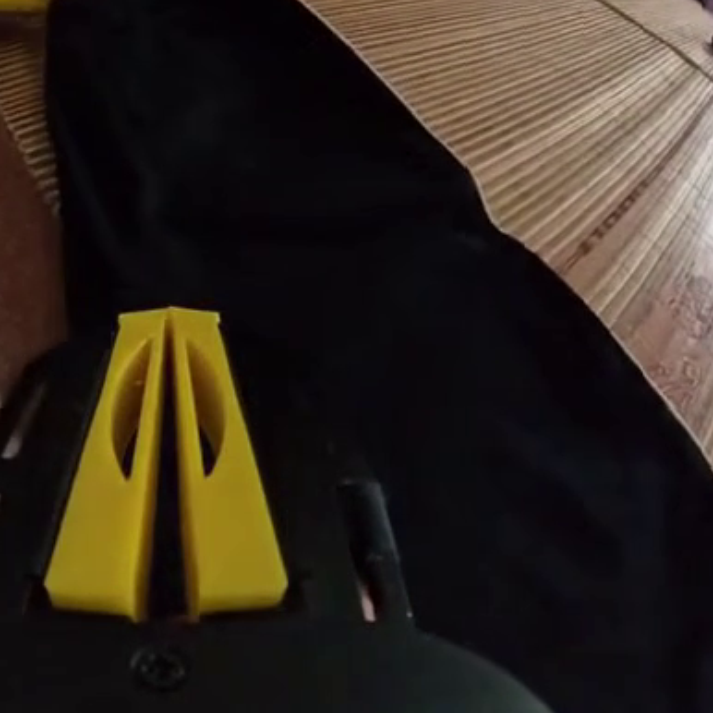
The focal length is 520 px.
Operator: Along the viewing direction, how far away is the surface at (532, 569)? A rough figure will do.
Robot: 29 cm.
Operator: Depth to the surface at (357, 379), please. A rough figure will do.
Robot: 31 cm.
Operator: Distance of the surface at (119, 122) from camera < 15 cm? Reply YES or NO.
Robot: NO.
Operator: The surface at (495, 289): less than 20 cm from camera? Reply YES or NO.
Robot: NO.
